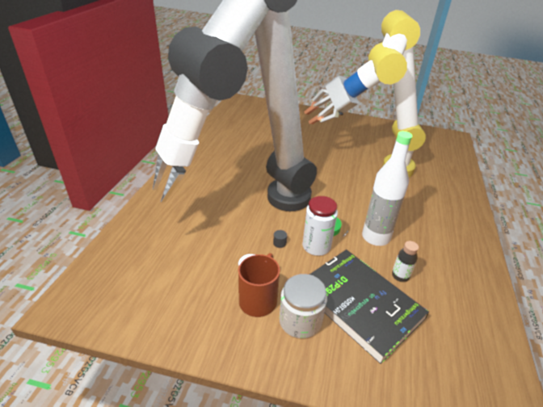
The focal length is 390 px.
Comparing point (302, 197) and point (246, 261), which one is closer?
point (246, 261)

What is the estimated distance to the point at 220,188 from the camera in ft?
3.795

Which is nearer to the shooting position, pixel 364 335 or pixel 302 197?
pixel 364 335

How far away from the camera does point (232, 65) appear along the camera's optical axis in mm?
665

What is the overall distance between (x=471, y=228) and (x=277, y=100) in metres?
0.648

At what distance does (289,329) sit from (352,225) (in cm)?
38.5

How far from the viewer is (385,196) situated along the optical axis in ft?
2.951

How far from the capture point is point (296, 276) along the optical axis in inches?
30.49

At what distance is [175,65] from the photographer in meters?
0.689

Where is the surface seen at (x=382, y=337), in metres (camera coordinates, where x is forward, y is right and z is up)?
(0.757, 0.219, -0.263)

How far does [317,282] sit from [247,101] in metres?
1.057

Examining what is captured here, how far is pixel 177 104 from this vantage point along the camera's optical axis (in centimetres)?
71.1

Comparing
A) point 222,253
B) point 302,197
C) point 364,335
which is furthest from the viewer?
point 302,197

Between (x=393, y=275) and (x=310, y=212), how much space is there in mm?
248

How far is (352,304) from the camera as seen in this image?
2.682 ft

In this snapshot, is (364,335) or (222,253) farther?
(222,253)

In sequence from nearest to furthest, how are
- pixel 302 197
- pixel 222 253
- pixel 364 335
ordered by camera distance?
pixel 364 335 < pixel 222 253 < pixel 302 197

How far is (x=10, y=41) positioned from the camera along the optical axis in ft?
6.110

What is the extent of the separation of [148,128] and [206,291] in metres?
1.772

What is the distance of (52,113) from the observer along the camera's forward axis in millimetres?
1706

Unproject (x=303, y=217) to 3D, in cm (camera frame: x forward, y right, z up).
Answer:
(106.9, 8.8, -3.9)

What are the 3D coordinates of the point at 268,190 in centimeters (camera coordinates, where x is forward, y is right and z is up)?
(110.2, -0.6, 3.5)

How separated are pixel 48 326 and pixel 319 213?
584mm
